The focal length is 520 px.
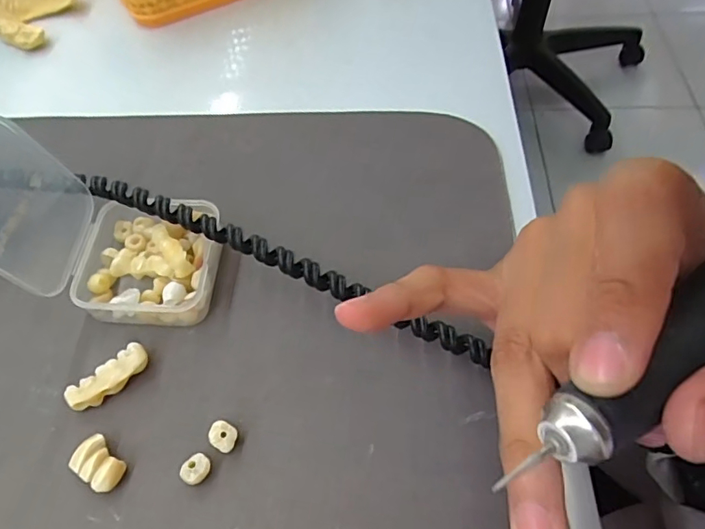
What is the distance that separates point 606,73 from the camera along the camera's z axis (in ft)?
4.577

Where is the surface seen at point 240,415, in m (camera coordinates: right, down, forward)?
(-0.042, 0.057, 0.192)

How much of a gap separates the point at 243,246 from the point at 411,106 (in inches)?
9.25

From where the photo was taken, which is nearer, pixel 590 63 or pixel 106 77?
pixel 106 77

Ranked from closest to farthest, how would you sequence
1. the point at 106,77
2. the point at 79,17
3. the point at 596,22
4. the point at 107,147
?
1. the point at 107,147
2. the point at 79,17
3. the point at 106,77
4. the point at 596,22

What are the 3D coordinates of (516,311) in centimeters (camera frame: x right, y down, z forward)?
(4.6, 1.3, 15.1)

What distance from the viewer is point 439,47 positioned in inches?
14.42

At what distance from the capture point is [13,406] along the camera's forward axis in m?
0.192

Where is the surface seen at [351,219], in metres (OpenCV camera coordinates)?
(-0.001, -0.021, 0.242)

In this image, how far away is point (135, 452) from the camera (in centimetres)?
18.2

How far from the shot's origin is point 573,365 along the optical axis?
117 millimetres

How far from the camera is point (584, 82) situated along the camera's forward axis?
139.2 centimetres

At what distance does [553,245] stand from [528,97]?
143.7 centimetres

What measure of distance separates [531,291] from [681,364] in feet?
0.134

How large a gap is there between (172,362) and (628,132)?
57.36 inches

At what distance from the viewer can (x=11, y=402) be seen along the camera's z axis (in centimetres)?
19.3

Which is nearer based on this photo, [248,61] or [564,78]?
[248,61]

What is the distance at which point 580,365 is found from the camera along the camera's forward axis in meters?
0.115

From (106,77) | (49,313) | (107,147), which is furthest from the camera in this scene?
(106,77)

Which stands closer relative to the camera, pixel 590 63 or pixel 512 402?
pixel 512 402

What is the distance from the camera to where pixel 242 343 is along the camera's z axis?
0.209m

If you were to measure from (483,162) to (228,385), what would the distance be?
0.161 meters

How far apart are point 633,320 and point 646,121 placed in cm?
147.4
